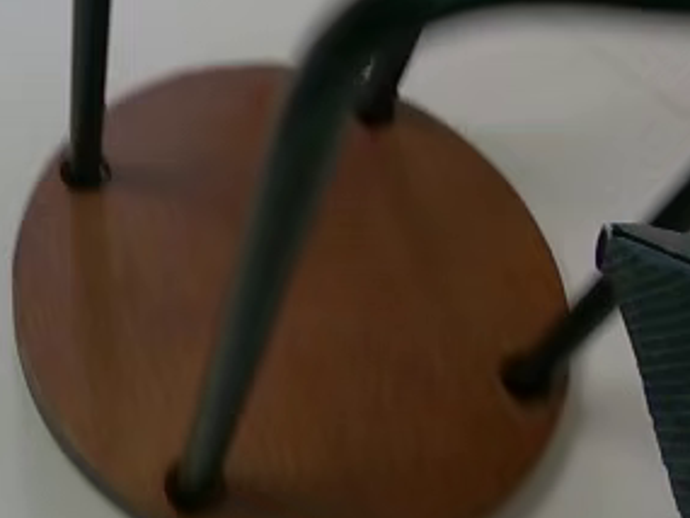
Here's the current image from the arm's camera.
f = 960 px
Question: Does the spot at pixel [122, 490] lie beyond 70 mm of the camera? Return JSON.
Answer: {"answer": true}

Question: Which has the larger distance to the camera, the spot at pixel [228, 119] or the spot at pixel [669, 117]? Return JSON.
Answer: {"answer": "spot at pixel [669, 117]"}

Question: Tell me the distance between the camera and the spot at pixel [27, 344]. [millimeters] Return JSON.
Answer: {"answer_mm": 159}

Question: Please tell me the depth of the spot at pixel [170, 269] as seen from the camera. [millimeters] Return JSON.
Answer: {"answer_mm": 175}

